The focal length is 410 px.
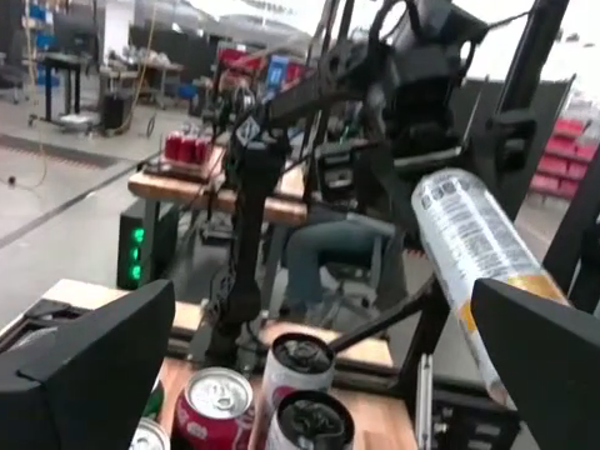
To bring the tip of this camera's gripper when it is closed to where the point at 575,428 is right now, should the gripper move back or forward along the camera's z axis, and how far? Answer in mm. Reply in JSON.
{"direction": "back", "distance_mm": 35}

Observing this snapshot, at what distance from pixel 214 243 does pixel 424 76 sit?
2.556 metres

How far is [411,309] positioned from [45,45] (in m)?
6.114

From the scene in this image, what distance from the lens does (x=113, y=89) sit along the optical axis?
5.436 meters

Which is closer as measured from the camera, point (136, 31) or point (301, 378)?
point (301, 378)

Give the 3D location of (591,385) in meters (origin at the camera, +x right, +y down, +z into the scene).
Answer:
(0.051, 0.028, 0.071)

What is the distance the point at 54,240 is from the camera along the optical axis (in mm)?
2818

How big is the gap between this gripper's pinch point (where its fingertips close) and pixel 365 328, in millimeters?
657

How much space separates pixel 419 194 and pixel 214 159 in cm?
182.0

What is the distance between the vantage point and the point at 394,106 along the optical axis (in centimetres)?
34.2

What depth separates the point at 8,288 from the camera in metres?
2.230

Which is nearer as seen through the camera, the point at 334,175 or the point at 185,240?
the point at 334,175

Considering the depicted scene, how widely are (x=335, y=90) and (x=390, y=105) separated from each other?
12.0 centimetres

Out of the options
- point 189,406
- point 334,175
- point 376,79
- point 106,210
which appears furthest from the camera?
point 106,210

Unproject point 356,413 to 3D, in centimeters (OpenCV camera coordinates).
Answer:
(10.2, 34.0, 72.8)

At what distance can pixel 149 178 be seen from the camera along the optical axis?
1791mm

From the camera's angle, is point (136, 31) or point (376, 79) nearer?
point (376, 79)

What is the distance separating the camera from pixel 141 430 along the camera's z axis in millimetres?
272

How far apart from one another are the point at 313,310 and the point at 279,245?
44.0 cm

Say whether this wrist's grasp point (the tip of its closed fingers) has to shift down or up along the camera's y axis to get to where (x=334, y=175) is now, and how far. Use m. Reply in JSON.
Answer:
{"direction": "up", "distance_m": 0.063}

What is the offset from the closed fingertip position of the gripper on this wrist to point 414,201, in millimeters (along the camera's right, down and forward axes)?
(80, -38, 202)

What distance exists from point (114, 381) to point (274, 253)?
6.297 feet

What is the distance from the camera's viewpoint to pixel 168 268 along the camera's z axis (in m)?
2.381

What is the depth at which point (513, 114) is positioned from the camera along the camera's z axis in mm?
343

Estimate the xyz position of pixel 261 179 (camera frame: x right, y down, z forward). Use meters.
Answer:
(-0.060, -0.071, 0.633)

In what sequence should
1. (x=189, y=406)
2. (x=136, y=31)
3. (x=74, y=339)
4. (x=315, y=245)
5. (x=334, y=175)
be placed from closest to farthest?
(x=74, y=339) < (x=189, y=406) < (x=334, y=175) < (x=315, y=245) < (x=136, y=31)

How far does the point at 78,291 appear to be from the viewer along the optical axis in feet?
2.875
